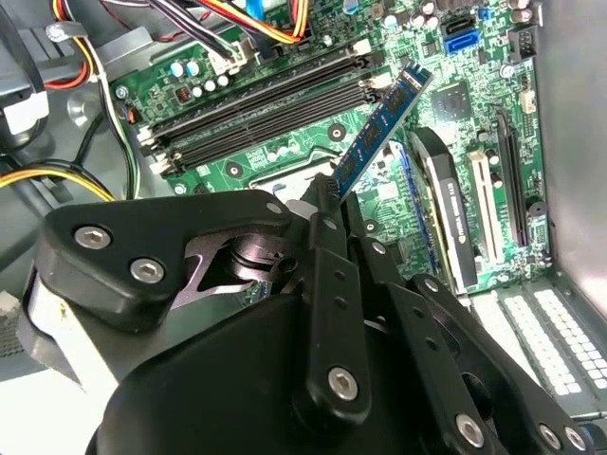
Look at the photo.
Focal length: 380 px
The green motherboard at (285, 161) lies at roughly 0.255 metres from the camera.
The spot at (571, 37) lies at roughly 0.178 metres from the camera.
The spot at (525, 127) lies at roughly 0.232 metres from the camera.
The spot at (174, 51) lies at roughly 0.229 metres from the camera.
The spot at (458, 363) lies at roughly 0.105 metres from the camera.
